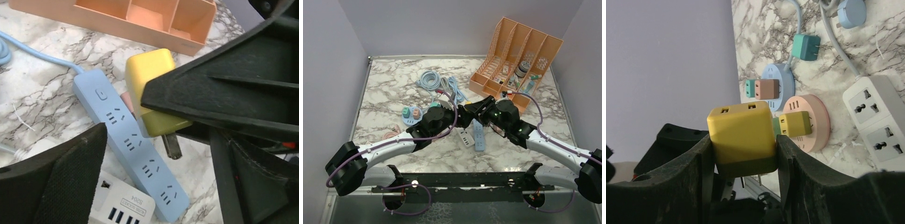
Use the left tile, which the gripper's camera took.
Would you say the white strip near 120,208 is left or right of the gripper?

Left.

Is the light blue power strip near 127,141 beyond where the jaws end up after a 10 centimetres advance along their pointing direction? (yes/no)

No.

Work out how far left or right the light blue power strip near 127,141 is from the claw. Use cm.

That's 4.7 centimetres left.

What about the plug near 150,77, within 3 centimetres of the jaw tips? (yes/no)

No.

